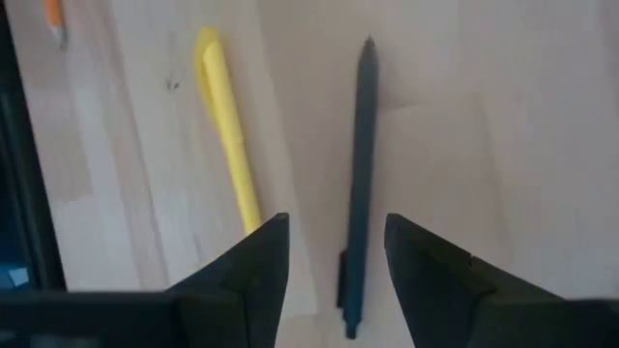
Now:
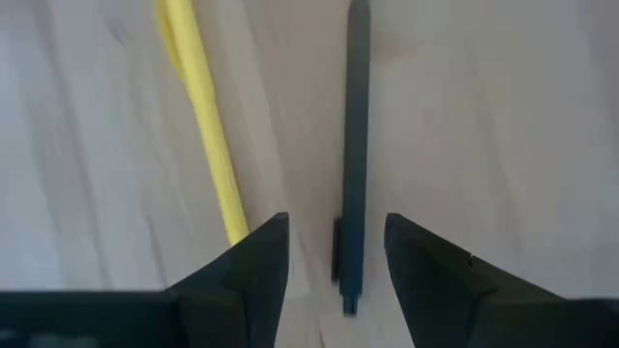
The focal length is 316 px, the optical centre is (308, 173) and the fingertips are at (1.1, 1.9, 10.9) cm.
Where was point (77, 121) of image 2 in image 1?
[143, 150]
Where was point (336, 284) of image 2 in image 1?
[340, 309]
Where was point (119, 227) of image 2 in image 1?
[174, 241]
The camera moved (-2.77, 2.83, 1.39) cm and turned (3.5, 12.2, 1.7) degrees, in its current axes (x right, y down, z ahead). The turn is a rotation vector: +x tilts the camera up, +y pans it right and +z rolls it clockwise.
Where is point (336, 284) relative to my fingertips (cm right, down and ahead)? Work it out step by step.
Same point in image 1: (340, 309)
Lens distortion: small
Corrected for the turn = (340, 309) rotated by (-3.5, -12.2, -1.7) degrees = (277, 333)
Disparity in x = 277 − 336 = -59 px
Pixels from centre = 277 − 308 = -31 px
Depth = (focal length × move right − pixels from centre × move ahead) ÷ disparity = (316 × (-2.77) − (-31) × 1.39) ÷ (-59) = (-875.32 − (-43.09)) ÷ (-59) = -832.23 ÷ (-59) = 14.1 cm
Right of the camera = (x − centre x) × depth ÷ focal length = (336 − 308) × 14.1 ÷ 316 = 1.2 cm
Down from the camera = (y − centre y) × depth ÷ focal length = (284 − 173) × 14.1 ÷ 316 = 5.0 cm
Offset = (right, down, depth) − fingertips = (1.2, 5.0, 14.1) − (1.1, 1.9, 10.9) = (0.1, 3.1, 3.2) cm
Between the fingers? no
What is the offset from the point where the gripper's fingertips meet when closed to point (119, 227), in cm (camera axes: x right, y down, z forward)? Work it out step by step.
Same point in image 1: (174, 241)
Lens distortion: small
Corrected for the turn = (174, 241) rotated by (-3.5, -12.2, -1.7) degrees = (85, 277)
Disparity in y = 277 − 227 = 50 px
Pixels from centre = 277 − 173 = 104 px
Depth = (focal length × move down − pixels from centre × move ahead) ÷ disparity = (316 × 2.83 − 104 × 1.39) ÷ 50 = (894.28 − 144.56) ÷ 50 = 749.72 ÷ 50 = 15.0 cm
Right of the camera = (x − centre x) × depth ÷ focal length = (119 − 308) × 15.0 ÷ 316 = -9.0 cm
Down from the camera = (y − centre y) × depth ÷ focal length = (227 − 173) × 15.0 ÷ 316 = 2.6 cm
Offset = (right, down, depth) − fingertips = (-9.0, 2.6, 15.0) − (1.1, 1.9, 10.9) = (-10.1, 0.7, 4.1) cm
Between the fingers? no
